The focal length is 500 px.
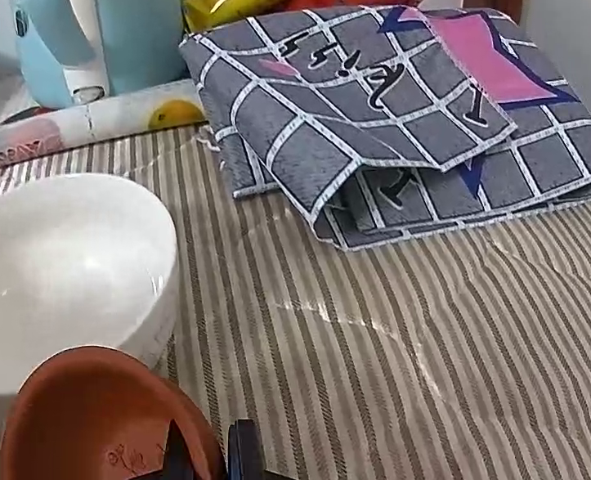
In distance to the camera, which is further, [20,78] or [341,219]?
[20,78]

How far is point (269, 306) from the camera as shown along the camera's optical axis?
24.8cm

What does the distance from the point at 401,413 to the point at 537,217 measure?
6.91 inches

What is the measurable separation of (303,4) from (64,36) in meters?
0.20

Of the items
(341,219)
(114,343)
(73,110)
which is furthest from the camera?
(73,110)

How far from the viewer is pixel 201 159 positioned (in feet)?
1.09

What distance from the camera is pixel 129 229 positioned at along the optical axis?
22.0 cm

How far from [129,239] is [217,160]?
125 millimetres

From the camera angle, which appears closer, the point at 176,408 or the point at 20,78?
the point at 176,408

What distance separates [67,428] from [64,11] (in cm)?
26.5

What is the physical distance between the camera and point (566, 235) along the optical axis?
11.63 inches

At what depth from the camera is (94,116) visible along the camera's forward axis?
0.33 meters

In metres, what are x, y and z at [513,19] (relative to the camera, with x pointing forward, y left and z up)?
(0.534, -0.274, 0.274)

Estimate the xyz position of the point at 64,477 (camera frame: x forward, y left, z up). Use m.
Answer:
(0.108, 0.058, -0.060)

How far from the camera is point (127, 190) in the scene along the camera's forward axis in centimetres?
22.1

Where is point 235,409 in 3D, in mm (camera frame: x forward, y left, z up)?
(206, 25, -73)

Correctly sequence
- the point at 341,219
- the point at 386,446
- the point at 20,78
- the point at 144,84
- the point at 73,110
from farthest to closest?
the point at 20,78, the point at 144,84, the point at 73,110, the point at 341,219, the point at 386,446

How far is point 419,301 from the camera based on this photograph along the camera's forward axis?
0.826 feet

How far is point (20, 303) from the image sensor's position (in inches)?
8.73

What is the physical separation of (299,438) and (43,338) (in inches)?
5.27

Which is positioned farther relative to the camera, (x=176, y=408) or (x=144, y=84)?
(x=144, y=84)

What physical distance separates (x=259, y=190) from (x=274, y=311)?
0.08m

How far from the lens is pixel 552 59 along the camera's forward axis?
0.49m
